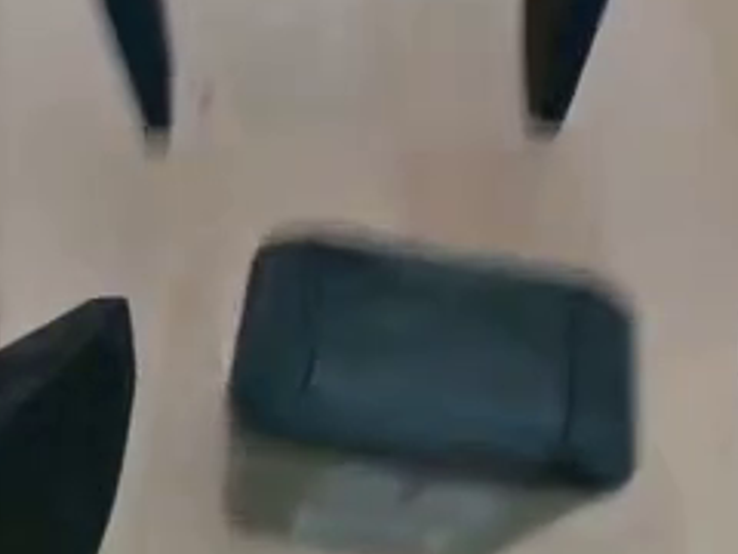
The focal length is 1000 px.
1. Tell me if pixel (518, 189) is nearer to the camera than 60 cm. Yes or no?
Yes.
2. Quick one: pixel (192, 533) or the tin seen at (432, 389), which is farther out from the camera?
pixel (192, 533)
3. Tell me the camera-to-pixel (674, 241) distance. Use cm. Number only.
24.8
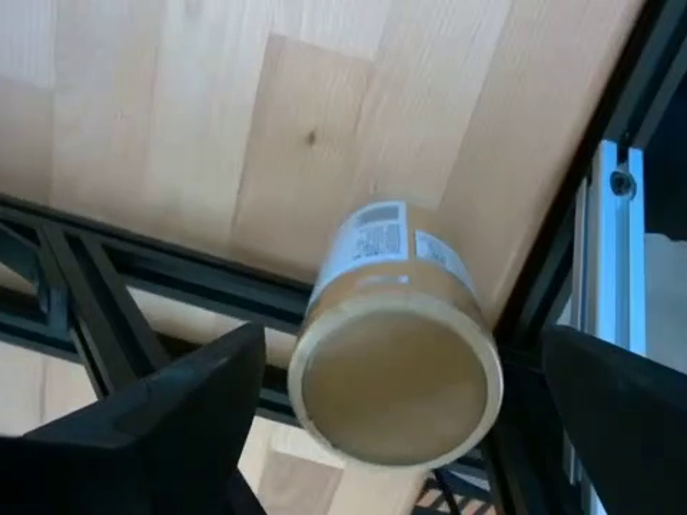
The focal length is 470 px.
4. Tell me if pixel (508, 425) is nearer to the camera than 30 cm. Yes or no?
Yes.
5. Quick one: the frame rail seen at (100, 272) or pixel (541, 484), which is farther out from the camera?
frame rail seen at (100, 272)
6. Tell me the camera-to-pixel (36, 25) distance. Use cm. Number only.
20.4
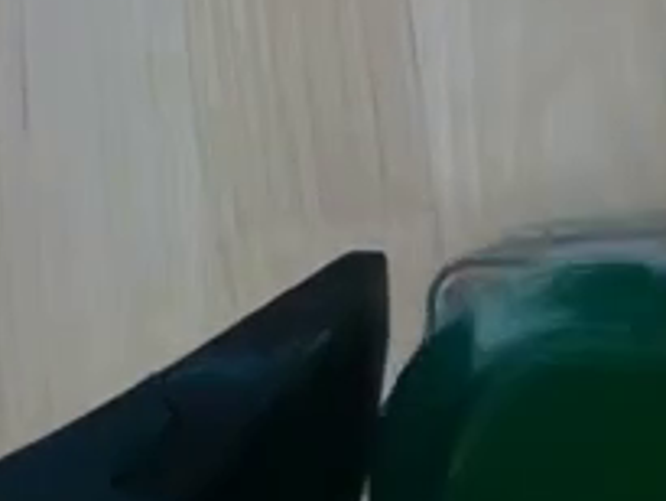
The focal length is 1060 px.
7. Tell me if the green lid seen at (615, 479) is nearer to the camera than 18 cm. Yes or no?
Yes.
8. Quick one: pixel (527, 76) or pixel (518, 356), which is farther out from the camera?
pixel (527, 76)
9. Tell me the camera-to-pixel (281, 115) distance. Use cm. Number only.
21.4
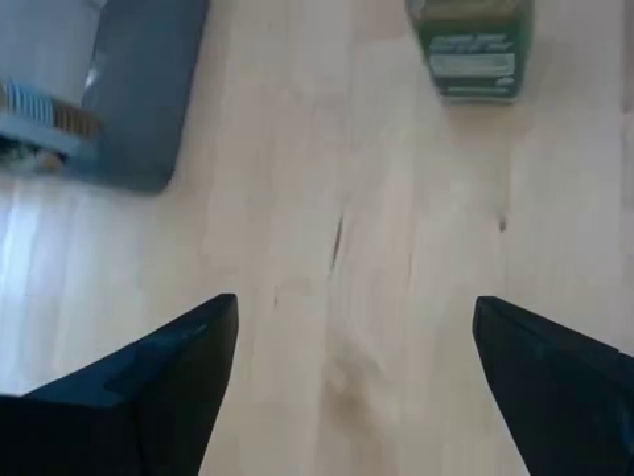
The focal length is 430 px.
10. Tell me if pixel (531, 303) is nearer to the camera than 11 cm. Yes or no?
No.
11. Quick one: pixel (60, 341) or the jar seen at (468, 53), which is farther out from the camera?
pixel (60, 341)
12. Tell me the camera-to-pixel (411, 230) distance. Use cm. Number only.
23.4
